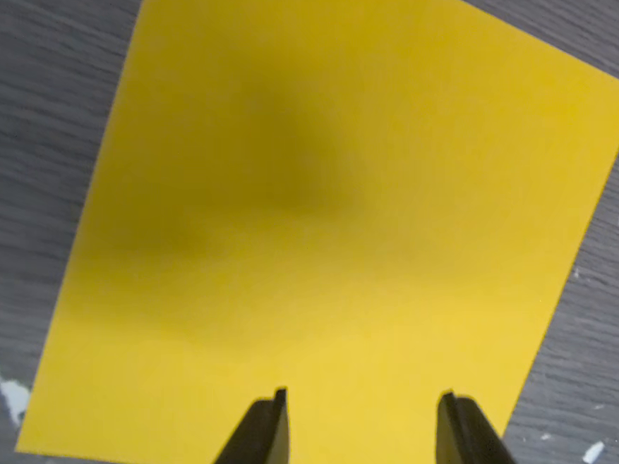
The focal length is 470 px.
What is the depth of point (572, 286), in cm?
15.9
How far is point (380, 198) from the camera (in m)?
0.135
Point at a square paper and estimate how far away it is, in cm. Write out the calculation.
Position in the image: (325, 195)
Opposite edges: (98, 156), (563, 289)
Apparent span = sqrt((563 - 98)^2 + (289 - 156)^2) = 484 px
True span ≈ 14.4 cm
Distance = focal length * true span / apparent span = 470 * 14.4 / 484 = 14.0 cm
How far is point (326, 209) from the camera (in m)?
0.131
